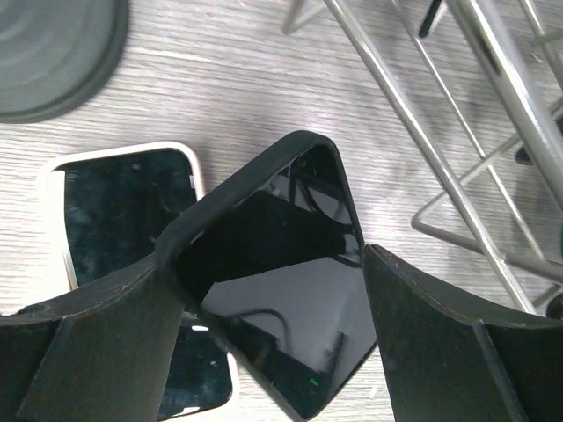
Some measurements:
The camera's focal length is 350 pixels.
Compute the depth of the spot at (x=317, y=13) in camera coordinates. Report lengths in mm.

It's roughly 184 millimeters from the lens.

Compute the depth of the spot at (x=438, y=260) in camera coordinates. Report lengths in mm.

It's roughly 217 millimeters from the lens.

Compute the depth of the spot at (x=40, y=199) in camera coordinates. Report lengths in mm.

It's roughly 172 millimeters from the lens.

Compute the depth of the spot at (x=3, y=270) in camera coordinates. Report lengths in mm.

It's roughly 173 millimeters from the lens.

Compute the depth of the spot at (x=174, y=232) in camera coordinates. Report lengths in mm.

It's roughly 102 millimeters from the lens.

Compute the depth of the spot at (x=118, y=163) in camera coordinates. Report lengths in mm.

It's roughly 165 millimeters from the lens.

